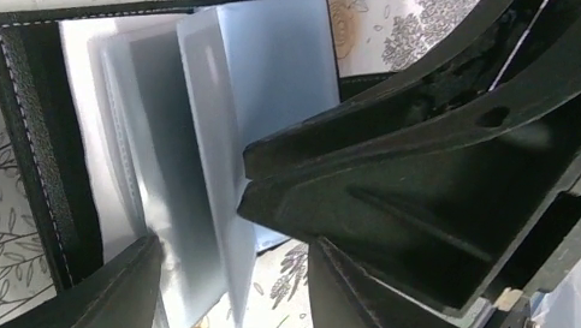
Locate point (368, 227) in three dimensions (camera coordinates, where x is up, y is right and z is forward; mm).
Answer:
(-21, 25, 171)

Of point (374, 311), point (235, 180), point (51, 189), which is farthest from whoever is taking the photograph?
point (235, 180)

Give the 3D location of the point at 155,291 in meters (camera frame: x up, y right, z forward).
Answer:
(-0.036, -0.038, 0.141)

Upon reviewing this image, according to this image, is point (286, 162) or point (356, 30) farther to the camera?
point (356, 30)

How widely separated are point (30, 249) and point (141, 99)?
5.6 cm

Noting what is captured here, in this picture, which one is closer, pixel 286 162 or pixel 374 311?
pixel 374 311

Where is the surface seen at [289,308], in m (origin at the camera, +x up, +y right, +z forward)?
(-0.066, -0.001, 0.237)

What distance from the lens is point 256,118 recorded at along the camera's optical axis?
0.631 feet

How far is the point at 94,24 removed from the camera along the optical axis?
13.0cm

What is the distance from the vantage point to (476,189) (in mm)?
167

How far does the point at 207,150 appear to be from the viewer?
0.16m

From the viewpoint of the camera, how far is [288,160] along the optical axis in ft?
0.62

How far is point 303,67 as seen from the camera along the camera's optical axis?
0.21 m

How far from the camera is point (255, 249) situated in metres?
0.20

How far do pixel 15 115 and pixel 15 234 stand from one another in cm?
3.9

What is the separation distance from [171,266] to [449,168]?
0.09 m

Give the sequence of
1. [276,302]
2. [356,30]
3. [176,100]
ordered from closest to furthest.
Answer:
[176,100], [276,302], [356,30]

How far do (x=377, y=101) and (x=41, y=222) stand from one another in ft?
0.39

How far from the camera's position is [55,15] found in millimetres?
134

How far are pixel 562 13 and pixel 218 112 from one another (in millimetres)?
116

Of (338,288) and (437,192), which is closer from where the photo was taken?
(338,288)

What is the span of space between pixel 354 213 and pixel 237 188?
40 mm

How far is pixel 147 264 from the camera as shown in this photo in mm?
127
